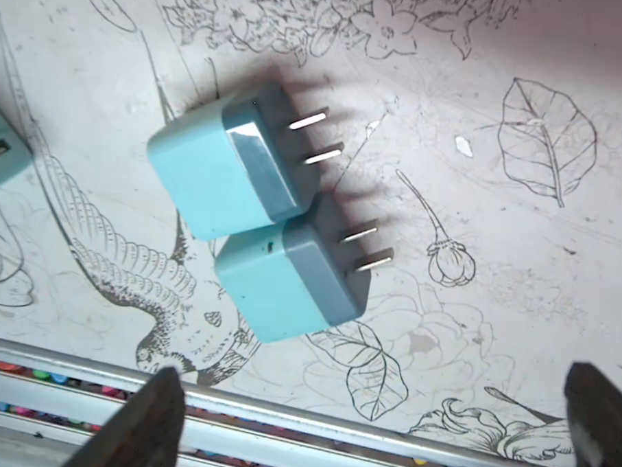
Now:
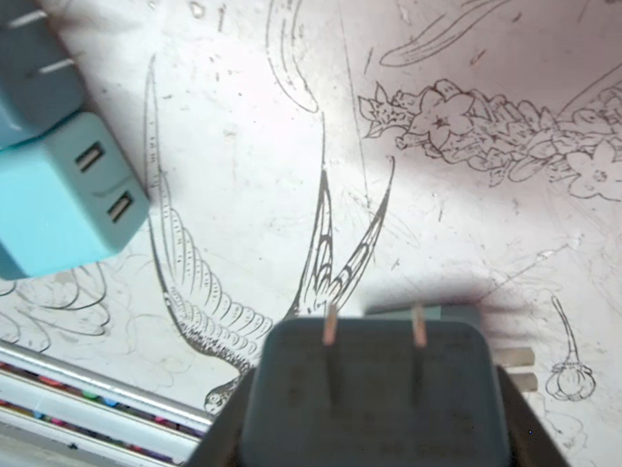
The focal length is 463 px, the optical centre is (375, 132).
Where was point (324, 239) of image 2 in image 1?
hidden
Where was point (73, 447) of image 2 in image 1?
[39, 436]
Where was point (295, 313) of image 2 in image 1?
[182, 240]
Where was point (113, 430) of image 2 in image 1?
[70, 410]
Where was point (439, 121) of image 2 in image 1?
[235, 13]
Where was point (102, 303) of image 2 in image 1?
[23, 268]
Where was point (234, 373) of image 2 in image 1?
[151, 321]
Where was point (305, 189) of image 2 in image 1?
[150, 109]
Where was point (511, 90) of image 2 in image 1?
out of view
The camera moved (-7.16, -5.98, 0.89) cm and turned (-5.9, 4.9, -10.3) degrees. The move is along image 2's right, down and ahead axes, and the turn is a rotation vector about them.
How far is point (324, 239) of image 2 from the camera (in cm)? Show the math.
Same point in image 1: hidden, so can't triangulate
Depth by eye: about 16.4 cm
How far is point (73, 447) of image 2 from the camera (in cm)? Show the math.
Same point in image 1: (39, 436)
Lens distortion: small, but non-square pixels can throw off triangulation
Depth by eye: about 23.8 cm
